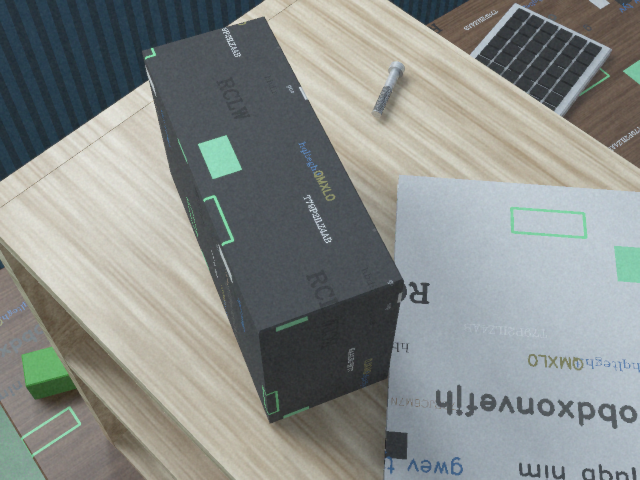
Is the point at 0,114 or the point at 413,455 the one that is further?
the point at 0,114

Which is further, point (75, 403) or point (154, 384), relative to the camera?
point (75, 403)

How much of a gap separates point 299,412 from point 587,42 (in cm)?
76.7

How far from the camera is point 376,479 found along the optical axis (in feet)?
1.303

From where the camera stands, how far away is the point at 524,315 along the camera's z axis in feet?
1.411

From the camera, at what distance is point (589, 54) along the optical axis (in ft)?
3.357

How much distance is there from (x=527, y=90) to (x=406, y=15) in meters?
0.472

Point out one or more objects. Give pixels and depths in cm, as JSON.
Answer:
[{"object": "bolt", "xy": [388, 87], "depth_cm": 51.3}]

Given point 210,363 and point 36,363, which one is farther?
point 36,363

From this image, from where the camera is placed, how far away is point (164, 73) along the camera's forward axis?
39.7cm

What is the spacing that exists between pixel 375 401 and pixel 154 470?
40.2 centimetres

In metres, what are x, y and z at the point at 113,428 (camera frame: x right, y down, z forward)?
(-0.177, 0.162, 0.755)

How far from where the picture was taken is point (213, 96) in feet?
1.281

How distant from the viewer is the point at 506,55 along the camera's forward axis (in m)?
1.018

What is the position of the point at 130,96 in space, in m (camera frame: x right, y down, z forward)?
(-0.112, -0.084, 0.517)

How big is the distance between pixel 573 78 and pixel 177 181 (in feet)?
2.195

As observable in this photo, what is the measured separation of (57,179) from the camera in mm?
485

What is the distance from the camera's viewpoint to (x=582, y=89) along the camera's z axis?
3.288 feet
